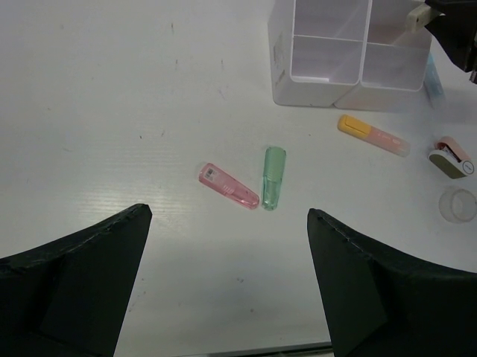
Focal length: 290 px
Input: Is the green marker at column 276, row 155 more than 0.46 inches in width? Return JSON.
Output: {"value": true}
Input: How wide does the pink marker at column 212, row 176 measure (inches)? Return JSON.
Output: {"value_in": 1.0}
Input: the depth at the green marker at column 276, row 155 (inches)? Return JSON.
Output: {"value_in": 15.5}
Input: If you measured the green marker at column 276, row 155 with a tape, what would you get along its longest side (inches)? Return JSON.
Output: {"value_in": 3.3}
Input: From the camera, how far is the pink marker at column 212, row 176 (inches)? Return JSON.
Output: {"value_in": 14.6}
